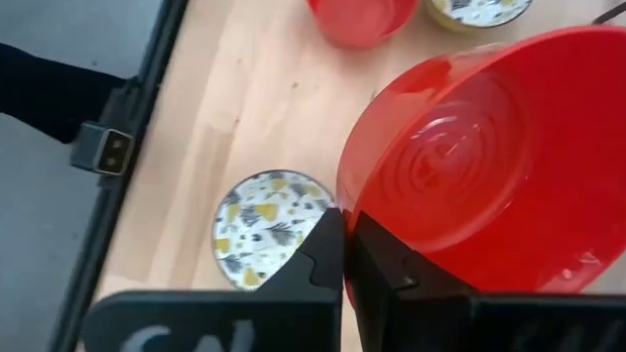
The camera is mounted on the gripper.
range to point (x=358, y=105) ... 38.1 cm.
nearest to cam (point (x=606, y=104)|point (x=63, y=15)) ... Point (x=606, y=104).
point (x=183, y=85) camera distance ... 37.9 cm.
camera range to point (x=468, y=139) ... 14.0 cm.
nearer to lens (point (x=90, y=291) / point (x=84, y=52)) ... Point (x=90, y=291).
